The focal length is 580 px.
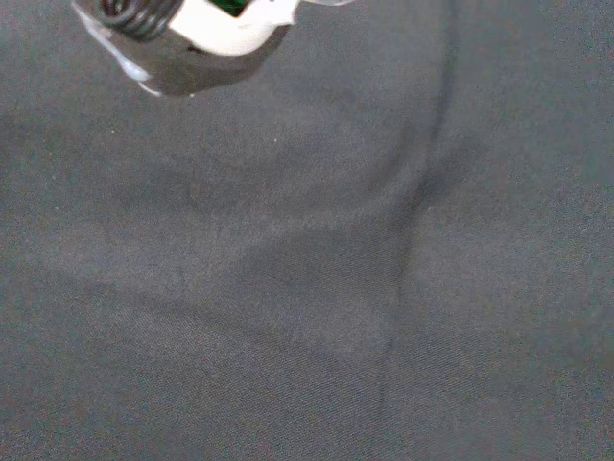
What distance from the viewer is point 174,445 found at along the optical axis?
0.207m

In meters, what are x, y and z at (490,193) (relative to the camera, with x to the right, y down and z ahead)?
(0.086, -0.018, 0.279)

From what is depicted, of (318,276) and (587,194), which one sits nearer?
(318,276)

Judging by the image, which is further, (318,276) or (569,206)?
(569,206)

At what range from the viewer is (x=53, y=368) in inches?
8.37

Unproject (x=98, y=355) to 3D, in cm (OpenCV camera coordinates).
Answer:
(-7.8, 4.6, 21.7)

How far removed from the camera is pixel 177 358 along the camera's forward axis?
22.0cm

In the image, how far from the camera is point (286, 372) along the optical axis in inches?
8.82

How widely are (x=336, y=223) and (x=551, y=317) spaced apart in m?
0.100

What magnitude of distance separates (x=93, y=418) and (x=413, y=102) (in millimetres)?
206

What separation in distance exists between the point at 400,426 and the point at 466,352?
0.042 metres

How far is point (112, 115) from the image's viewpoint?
268 mm

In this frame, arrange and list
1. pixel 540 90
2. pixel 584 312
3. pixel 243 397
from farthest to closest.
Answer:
pixel 540 90, pixel 584 312, pixel 243 397

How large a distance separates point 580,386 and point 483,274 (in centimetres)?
5.8

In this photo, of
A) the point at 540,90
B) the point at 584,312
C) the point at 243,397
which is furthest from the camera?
the point at 540,90

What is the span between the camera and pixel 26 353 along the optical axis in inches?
8.41

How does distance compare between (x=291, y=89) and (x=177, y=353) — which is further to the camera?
(x=291, y=89)

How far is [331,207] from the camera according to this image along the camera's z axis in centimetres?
26.1

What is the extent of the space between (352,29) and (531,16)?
0.110 meters

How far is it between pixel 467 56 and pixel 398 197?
10.5 centimetres

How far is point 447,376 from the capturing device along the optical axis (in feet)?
0.762

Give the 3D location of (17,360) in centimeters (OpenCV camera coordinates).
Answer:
(-10.5, 4.6, 21.2)

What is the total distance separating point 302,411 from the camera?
0.716 ft
